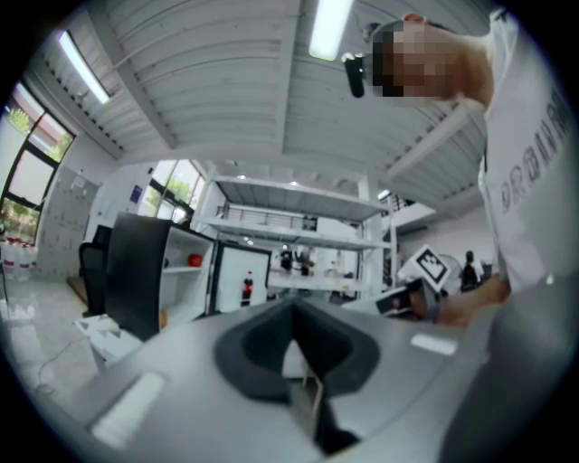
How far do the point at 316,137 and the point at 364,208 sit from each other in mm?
1199

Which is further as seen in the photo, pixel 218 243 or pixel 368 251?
pixel 368 251

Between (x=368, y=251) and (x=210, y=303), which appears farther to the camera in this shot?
(x=368, y=251)

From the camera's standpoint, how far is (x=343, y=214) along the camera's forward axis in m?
1.68

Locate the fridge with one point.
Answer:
(136,280)

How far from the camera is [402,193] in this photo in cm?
213.6

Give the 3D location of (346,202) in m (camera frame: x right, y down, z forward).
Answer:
(0.563, -0.292, 1.292)

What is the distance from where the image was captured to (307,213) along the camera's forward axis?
184.9 centimetres

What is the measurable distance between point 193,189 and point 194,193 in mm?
228

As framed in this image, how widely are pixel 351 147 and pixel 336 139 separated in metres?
0.27

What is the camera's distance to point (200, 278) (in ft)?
2.22

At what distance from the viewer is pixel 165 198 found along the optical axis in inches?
136.38

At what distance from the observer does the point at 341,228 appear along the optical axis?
4.30 metres

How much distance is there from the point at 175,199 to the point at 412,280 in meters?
5.90

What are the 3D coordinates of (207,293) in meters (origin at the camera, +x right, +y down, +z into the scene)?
(-0.486, 0.366, 0.686)

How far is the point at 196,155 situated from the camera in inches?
71.35

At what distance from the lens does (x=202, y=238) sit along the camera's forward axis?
0.60m
